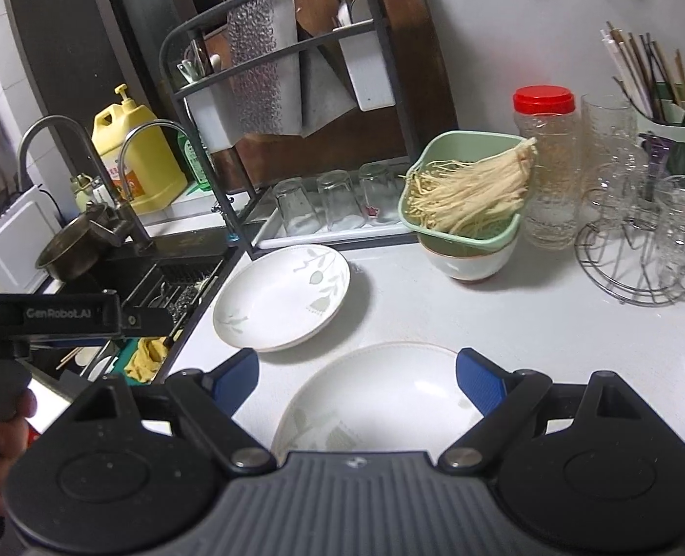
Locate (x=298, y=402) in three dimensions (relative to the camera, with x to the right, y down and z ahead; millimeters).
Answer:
(-40, 110, 304)

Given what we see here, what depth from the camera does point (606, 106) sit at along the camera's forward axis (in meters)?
0.35

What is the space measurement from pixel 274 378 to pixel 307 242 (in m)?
0.22

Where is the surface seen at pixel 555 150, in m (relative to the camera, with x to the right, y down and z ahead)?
(0.231, -0.138, 0.324)

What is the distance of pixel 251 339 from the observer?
0.42 m

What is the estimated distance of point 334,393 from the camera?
31.9 cm

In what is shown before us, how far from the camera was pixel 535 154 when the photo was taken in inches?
11.99

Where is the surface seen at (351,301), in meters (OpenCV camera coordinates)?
(0.011, 0.029, 0.439)

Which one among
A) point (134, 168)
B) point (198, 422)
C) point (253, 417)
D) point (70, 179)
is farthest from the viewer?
point (70, 179)

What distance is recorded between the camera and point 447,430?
10.74 inches

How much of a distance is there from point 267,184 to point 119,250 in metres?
0.53

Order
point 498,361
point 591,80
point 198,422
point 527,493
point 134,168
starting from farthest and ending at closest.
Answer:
1. point 134,168
2. point 591,80
3. point 498,361
4. point 198,422
5. point 527,493

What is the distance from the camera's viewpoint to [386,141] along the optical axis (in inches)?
19.02

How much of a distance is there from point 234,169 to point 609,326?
59.5 centimetres

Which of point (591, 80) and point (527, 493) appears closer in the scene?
point (527, 493)

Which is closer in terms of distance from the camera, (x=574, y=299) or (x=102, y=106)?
(x=574, y=299)

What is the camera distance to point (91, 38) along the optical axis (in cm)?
63.3

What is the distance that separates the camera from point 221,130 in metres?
0.43

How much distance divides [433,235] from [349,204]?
0.22m

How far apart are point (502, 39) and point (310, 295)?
454 millimetres

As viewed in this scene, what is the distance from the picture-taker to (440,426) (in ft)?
0.91

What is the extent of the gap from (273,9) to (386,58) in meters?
0.14
